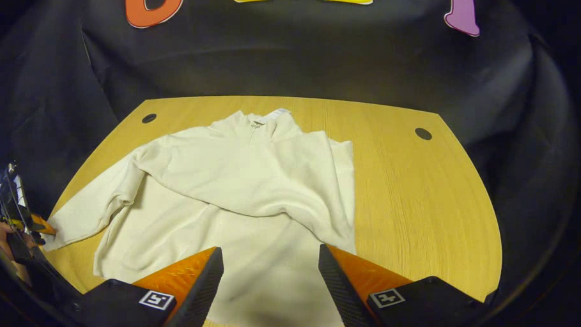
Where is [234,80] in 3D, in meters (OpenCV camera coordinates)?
(-0.176, -0.305, 0.591)

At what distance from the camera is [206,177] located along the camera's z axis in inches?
14.31

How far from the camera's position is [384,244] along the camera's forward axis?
0.285 m

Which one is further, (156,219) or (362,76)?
(362,76)

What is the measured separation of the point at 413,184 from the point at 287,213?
0.276 m

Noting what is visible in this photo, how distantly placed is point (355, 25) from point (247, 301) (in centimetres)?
67.6

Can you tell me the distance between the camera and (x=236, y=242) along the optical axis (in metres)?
0.276

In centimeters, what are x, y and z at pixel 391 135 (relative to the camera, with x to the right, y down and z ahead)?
(27.2, -8.1, 49.7)

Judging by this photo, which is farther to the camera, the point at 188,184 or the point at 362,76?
the point at 362,76

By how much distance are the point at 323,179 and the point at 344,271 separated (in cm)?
23.0

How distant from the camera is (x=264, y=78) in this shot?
0.581 metres

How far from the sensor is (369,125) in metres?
0.529

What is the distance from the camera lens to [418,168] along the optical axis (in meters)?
0.409

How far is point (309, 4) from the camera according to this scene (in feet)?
1.189

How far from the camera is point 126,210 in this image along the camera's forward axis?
291 mm

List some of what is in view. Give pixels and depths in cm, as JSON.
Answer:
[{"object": "cream long-sleeved garment", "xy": [238, 197], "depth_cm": 32.9}, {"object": "wooden table", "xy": [417, 204], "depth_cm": 34.0}]

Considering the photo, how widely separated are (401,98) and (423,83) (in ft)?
0.331

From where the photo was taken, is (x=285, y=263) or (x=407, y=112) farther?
(x=407, y=112)
